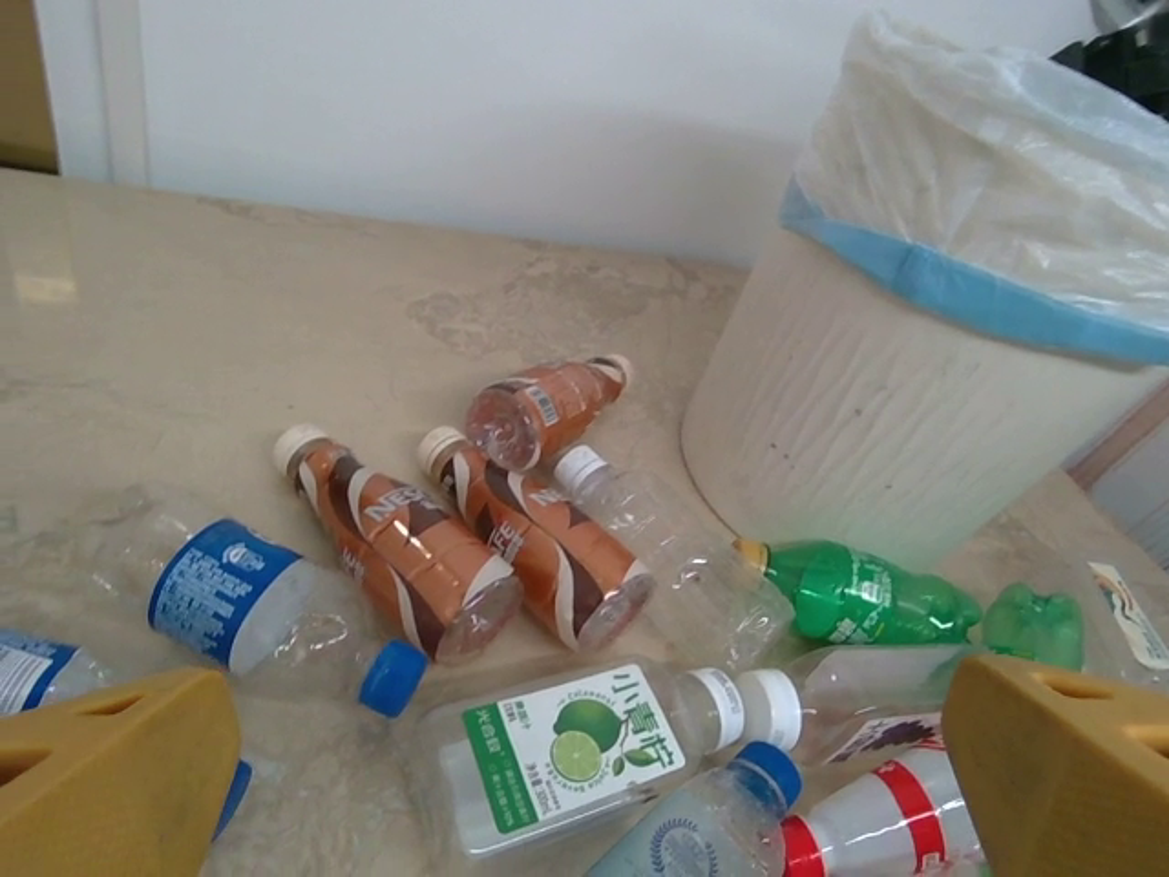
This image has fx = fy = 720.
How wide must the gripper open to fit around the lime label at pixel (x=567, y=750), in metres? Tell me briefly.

The lime label at pixel (x=567, y=750) is roughly 0.051m across.

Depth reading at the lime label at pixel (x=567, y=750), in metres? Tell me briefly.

The lime label at pixel (x=567, y=750) sits 0.308m from the camera.

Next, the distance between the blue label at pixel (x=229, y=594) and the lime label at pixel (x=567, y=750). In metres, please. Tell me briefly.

Straight-line distance, the blue label at pixel (x=229, y=594) to the lime label at pixel (x=567, y=750): 0.158m.

